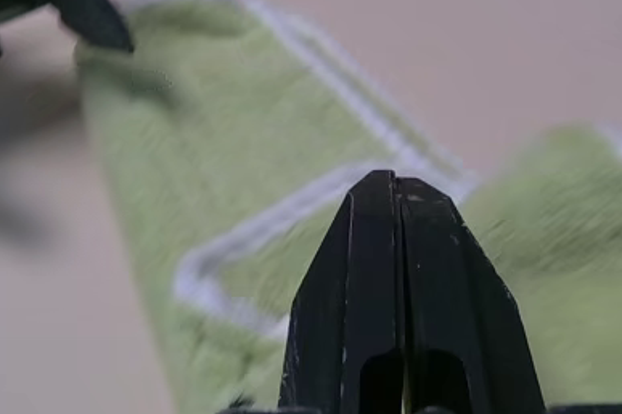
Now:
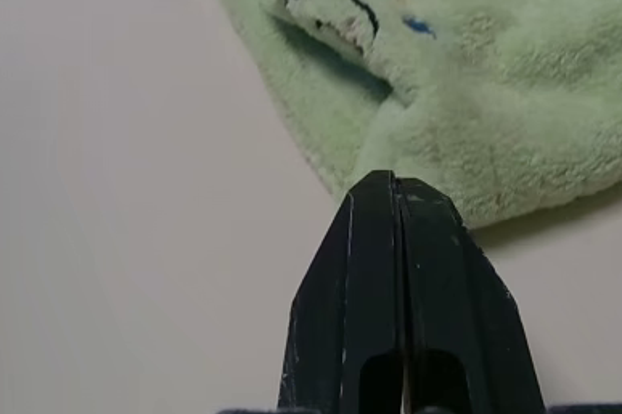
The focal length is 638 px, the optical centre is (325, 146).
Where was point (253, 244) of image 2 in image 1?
out of view
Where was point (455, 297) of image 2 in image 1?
on the gripper
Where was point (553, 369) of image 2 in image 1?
out of view
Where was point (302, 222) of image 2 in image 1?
out of view
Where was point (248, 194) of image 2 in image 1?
out of view
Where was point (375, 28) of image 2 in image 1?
out of view
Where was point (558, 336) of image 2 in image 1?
out of view
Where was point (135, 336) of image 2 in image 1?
out of view
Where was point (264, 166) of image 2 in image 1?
out of view
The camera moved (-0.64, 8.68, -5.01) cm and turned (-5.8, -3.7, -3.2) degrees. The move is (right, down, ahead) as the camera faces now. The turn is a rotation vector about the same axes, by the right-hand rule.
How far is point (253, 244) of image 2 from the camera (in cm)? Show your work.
In image 1: out of view, so can't triangulate
Depth ≈ 18.3 cm
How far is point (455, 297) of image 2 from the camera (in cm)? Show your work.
In image 1: it moves with the camera, so can't triangulate
Depth ≈ 8.6 cm
